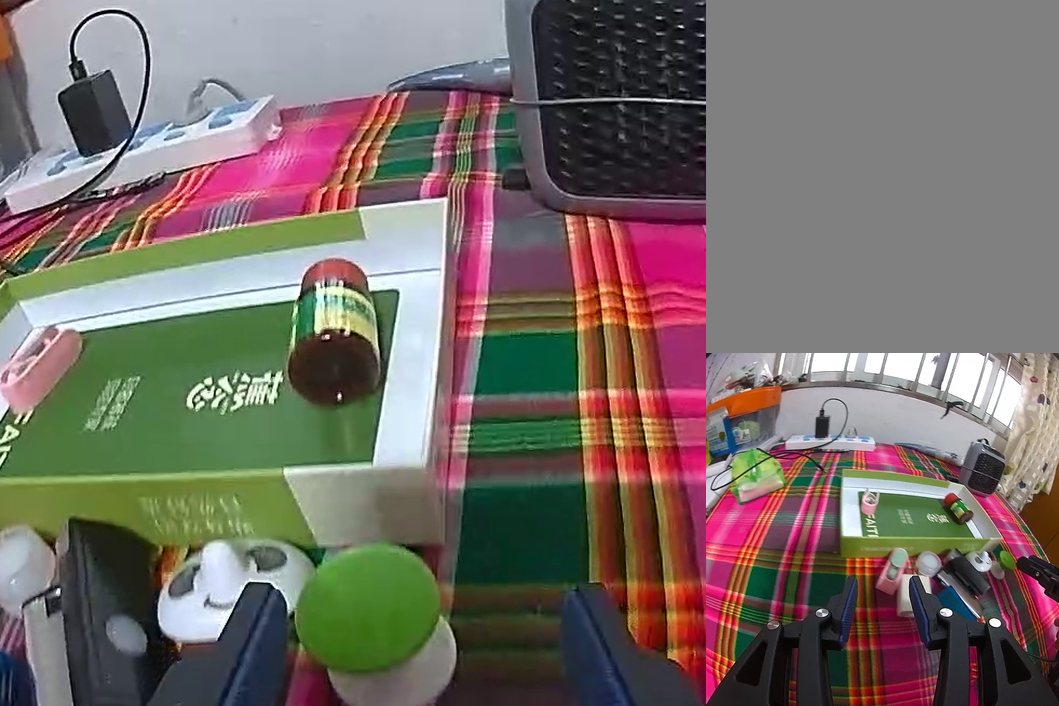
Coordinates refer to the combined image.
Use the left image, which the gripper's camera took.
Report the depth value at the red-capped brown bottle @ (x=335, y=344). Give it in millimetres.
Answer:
217 mm from the camera.
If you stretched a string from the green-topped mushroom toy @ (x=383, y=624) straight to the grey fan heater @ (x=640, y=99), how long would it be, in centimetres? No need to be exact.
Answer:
Approximately 24 cm.
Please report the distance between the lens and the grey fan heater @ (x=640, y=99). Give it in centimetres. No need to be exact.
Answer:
Somewhere near 25 cm.
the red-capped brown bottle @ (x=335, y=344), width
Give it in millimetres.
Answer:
Close to 29 mm.
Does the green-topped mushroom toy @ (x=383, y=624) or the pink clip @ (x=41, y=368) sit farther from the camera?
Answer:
The pink clip is the farther one.
